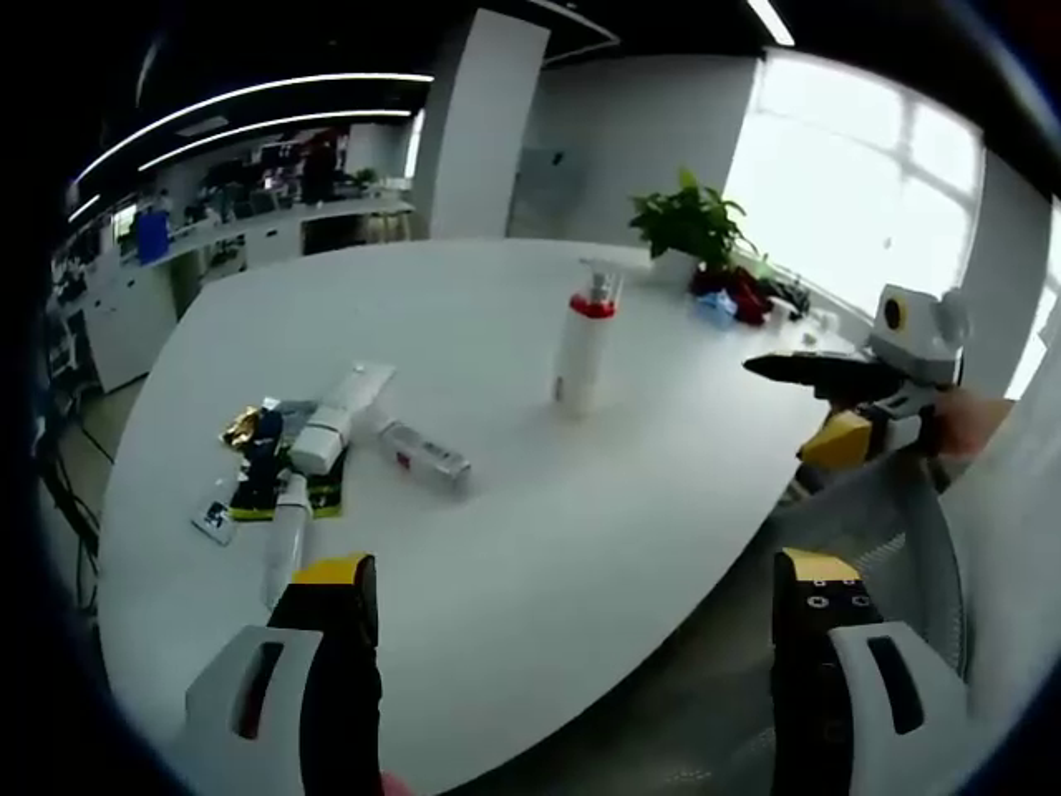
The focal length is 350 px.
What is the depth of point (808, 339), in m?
0.976
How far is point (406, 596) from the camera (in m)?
0.193
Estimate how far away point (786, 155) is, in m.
1.495
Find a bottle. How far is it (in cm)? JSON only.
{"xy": [591, 310], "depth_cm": 31.6}
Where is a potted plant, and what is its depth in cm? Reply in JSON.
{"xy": [687, 228], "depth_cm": 84.5}
